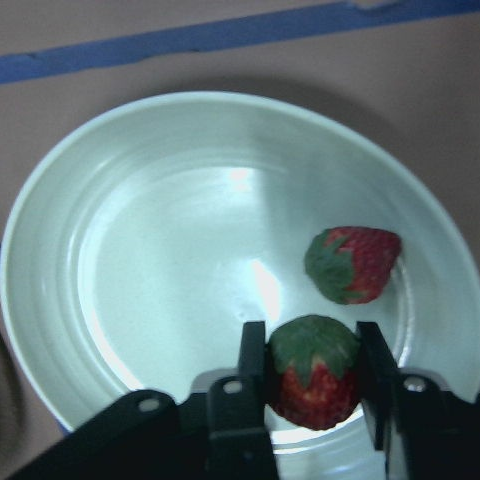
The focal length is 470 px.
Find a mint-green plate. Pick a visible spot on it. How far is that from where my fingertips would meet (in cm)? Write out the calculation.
Where the fingertips would meet: at (312, 351), depth: about 15.9 cm
Mint-green plate: at (161, 230), depth: about 20.0 cm
Ahead = object depth - fingertip depth = 20.0 - 15.9 = 4.1 cm
Right of the fingertips: about -6.2 cm
Down from the fingertips: about -4.2 cm
Total distance = sqrt(ahead^2 + right^2 + down^2) = sqrt(4.1^2 + (-6.2)^2 + (-4.2)^2) = 8.5 cm
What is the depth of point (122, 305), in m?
0.216
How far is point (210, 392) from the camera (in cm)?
11.1
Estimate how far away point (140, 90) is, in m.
0.183
